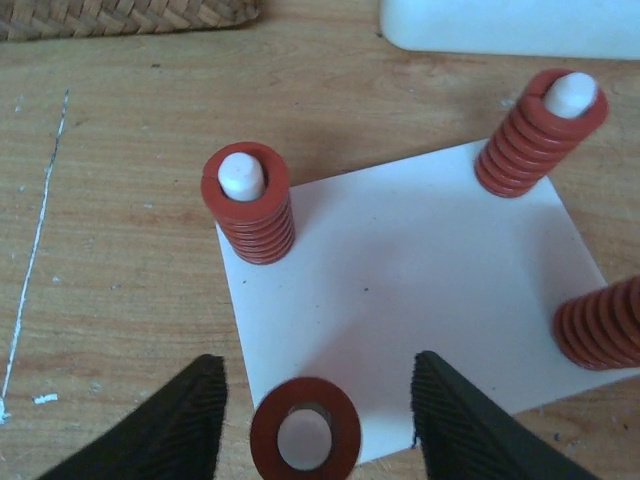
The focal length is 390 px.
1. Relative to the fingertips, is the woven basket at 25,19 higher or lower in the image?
The woven basket at 25,19 is higher in the image.
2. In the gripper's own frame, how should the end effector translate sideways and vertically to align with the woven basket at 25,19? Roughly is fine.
Go 17 cm to the left and 8 cm up.
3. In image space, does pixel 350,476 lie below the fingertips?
Yes.
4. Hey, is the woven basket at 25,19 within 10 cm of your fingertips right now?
no
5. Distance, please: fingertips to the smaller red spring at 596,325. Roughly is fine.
Around 11 cm, I'd say.
